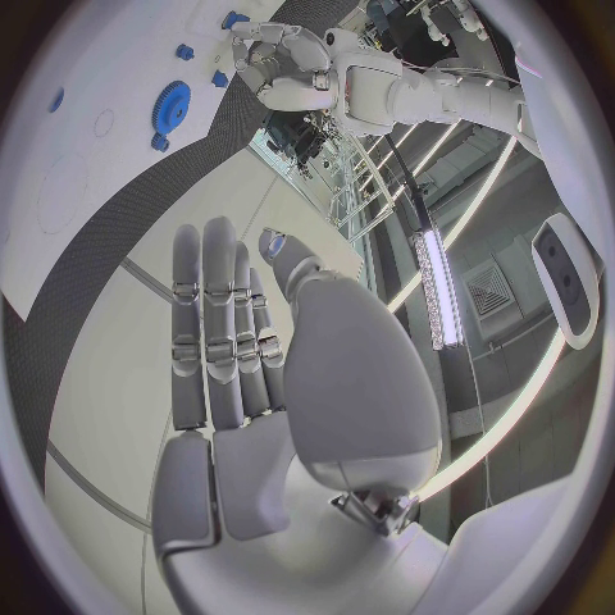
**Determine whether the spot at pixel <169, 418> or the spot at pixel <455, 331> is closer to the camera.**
the spot at pixel <455, 331>

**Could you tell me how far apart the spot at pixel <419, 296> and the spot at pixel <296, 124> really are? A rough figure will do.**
2.3 meters

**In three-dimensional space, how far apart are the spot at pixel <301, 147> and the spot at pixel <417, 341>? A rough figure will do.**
2.3 meters

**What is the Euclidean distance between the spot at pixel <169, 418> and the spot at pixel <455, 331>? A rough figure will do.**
1.5 meters

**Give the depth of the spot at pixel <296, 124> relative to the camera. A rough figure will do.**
1.4 meters

